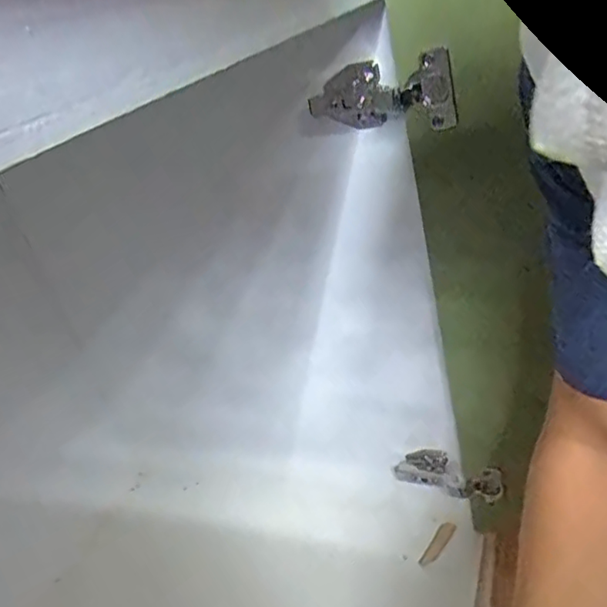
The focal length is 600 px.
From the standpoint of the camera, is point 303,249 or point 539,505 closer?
point 539,505

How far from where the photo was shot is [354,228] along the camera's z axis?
1.940ft

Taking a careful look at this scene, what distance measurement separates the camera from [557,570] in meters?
0.396

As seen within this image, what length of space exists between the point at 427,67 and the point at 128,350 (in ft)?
1.706

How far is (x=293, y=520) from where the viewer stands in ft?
2.625

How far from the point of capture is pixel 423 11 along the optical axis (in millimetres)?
456

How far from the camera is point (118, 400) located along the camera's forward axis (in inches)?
32.94

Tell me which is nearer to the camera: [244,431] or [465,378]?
[465,378]

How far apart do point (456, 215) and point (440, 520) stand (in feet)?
1.351

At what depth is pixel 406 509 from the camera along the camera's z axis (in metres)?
0.765

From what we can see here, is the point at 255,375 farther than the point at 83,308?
Yes

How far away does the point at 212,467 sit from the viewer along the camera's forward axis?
0.902 metres

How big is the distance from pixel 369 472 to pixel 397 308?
0.831ft

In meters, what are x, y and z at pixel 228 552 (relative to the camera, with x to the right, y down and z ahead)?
(-0.096, 0.318, 0.766)

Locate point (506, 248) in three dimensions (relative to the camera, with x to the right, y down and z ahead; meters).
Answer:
(0.178, -0.048, 0.526)

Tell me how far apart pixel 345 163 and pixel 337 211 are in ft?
0.155

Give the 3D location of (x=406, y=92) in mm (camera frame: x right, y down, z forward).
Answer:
(83, -171, 486)

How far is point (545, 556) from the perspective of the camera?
404 mm

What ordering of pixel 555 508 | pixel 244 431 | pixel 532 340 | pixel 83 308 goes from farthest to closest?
pixel 244 431, pixel 83 308, pixel 532 340, pixel 555 508

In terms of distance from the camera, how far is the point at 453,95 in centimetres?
47.7

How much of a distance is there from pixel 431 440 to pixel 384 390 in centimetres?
8.1

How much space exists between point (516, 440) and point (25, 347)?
528 mm

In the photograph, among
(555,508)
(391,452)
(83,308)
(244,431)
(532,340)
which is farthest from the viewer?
(244,431)
